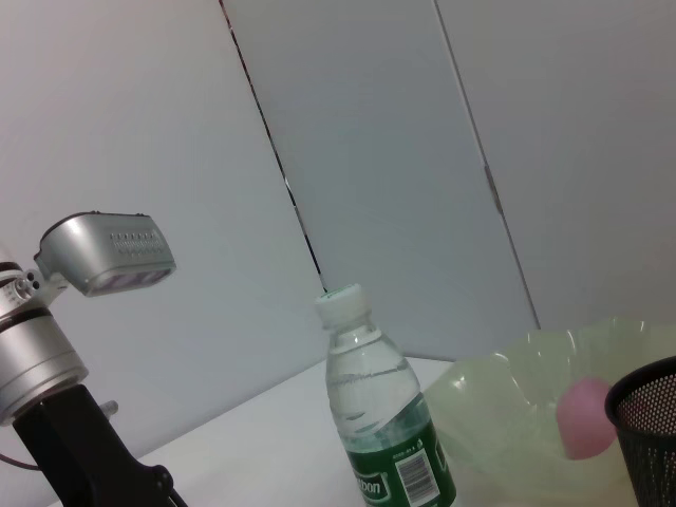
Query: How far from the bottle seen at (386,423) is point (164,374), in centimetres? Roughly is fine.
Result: The distance is about 52 centimetres.
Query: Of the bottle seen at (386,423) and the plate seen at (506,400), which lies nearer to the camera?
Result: The closer one is the bottle.
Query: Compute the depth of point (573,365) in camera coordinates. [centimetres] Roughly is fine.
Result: Depth: 54 centimetres.
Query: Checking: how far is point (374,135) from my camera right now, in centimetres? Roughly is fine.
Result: Roughly 72 centimetres from the viewpoint.
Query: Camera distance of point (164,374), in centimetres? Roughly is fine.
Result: 84 centimetres, roughly.
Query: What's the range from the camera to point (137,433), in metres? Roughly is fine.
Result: 0.83 metres from the camera.
